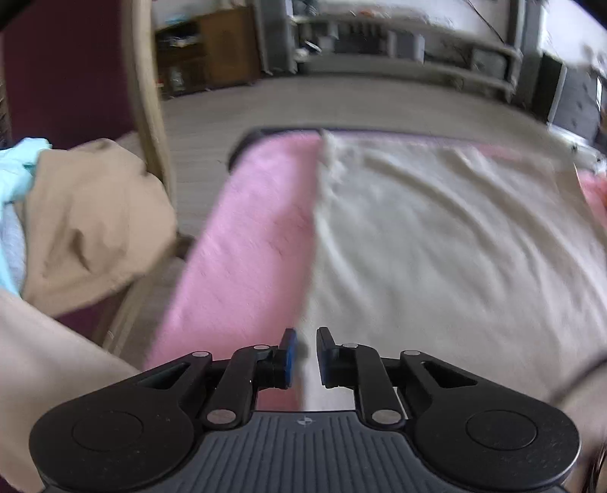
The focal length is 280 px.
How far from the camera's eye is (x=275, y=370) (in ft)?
0.318

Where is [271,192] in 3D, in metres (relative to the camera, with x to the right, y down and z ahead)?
(-0.034, -0.074, 0.272)

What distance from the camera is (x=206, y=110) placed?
1.465m

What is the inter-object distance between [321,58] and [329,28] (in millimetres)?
254

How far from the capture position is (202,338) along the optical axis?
0.183 m

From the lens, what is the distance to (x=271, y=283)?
207 millimetres

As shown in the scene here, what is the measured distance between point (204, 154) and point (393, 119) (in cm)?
93.2

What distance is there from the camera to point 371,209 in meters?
0.247

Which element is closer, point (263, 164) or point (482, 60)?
point (263, 164)

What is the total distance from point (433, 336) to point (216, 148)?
4.027ft

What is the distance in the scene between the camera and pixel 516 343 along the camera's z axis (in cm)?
15.8

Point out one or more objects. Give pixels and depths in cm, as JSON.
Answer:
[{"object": "wooden chair", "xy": [148, 114], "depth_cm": 21.6}, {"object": "pink blanket", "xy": [243, 247], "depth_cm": 23.1}, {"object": "cream garment", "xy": [436, 247], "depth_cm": 21.6}]

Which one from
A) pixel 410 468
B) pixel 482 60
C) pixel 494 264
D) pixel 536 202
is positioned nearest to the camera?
pixel 410 468

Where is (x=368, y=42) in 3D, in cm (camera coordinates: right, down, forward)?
(43.7, -157.2, 146.9)

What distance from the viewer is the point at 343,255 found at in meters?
0.217

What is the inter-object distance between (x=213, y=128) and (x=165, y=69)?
104.5 centimetres

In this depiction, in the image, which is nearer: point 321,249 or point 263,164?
point 321,249

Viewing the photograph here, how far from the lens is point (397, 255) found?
21.3 cm
